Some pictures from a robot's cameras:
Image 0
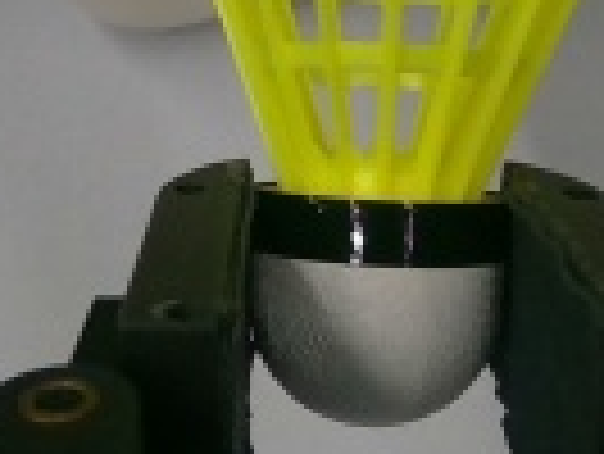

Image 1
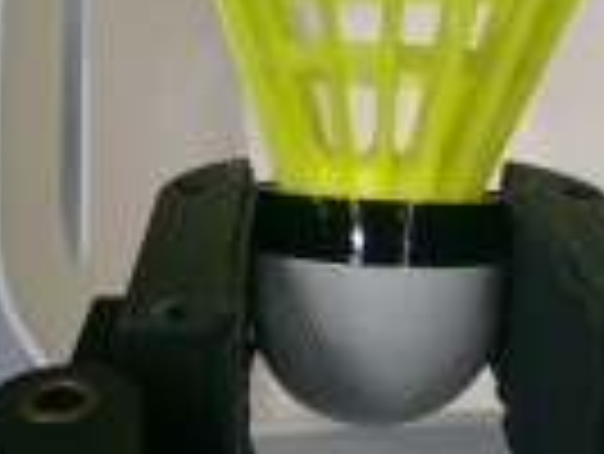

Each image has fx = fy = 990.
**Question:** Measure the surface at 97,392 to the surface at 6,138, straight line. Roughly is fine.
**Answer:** 11 cm

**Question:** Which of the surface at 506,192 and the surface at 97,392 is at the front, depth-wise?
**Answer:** the surface at 97,392

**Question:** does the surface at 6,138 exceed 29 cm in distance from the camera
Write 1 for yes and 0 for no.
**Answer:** 0

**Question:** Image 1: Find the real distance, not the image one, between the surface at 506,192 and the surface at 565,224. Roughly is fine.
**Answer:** 1 cm

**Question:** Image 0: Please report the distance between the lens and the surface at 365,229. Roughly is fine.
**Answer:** 9 cm

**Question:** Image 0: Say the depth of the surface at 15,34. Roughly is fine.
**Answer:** 27 cm

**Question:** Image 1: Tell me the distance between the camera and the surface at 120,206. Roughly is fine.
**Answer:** 24 cm

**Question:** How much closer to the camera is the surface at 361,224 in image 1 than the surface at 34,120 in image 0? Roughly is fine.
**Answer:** 17 cm

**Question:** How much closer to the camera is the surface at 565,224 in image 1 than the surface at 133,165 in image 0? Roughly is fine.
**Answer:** 16 cm

